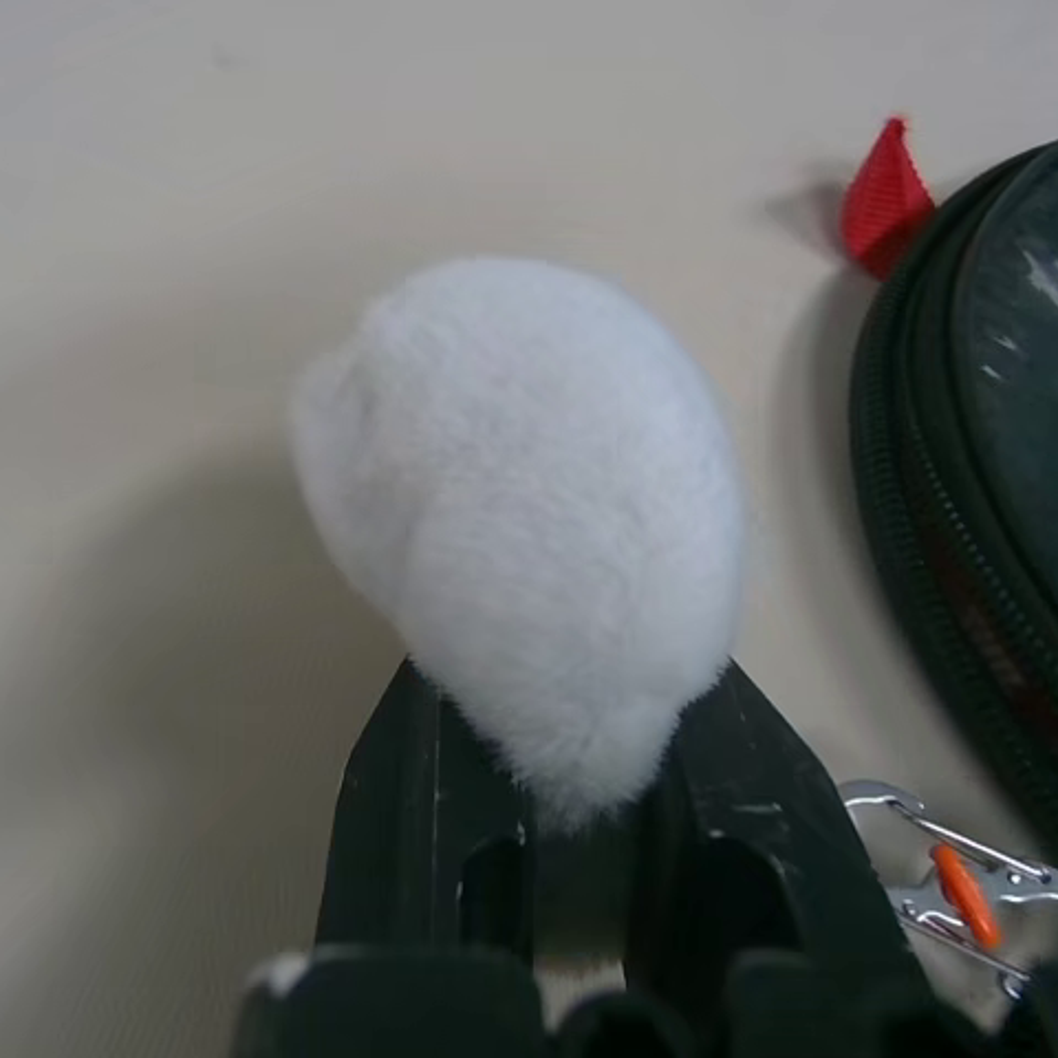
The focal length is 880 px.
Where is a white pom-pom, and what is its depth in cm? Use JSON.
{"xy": [516, 461], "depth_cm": 6.6}
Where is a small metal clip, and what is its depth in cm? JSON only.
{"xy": [1008, 880], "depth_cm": 10.7}
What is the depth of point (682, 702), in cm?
6.5
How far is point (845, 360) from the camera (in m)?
0.15
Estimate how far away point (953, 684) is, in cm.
11.8
